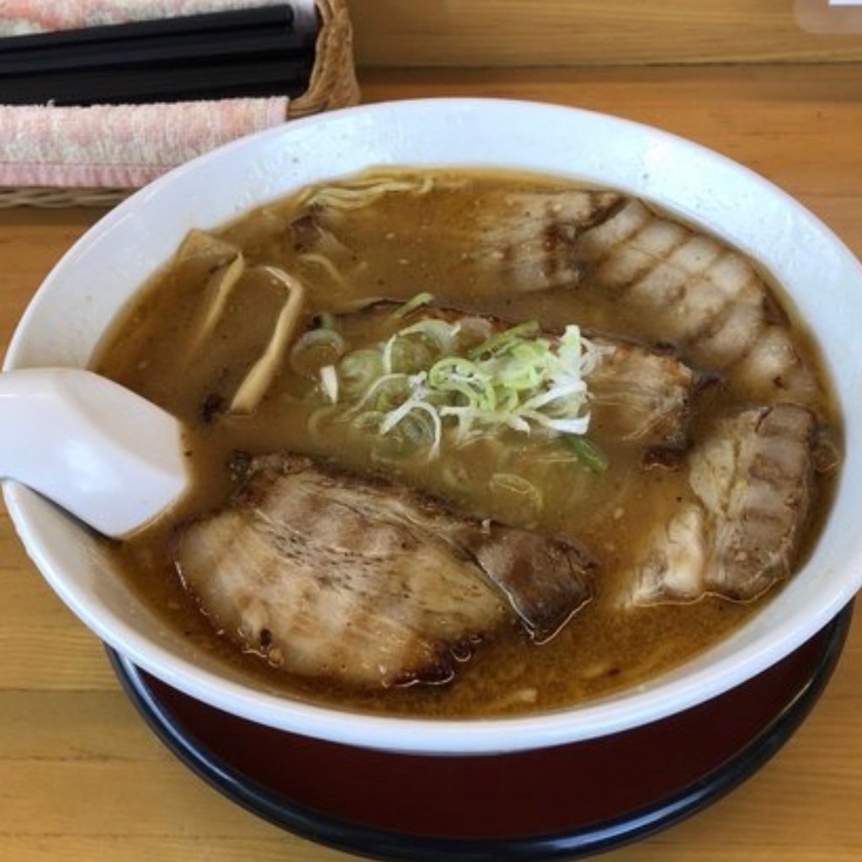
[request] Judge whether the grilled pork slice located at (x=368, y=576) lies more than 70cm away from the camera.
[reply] no
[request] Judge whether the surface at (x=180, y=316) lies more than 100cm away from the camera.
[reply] no
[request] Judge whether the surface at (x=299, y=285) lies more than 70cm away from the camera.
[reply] no
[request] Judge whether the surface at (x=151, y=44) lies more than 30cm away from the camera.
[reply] yes
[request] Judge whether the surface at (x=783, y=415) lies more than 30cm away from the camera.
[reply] yes
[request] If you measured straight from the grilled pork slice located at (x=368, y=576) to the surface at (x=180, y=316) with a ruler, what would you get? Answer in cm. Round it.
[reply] 13cm
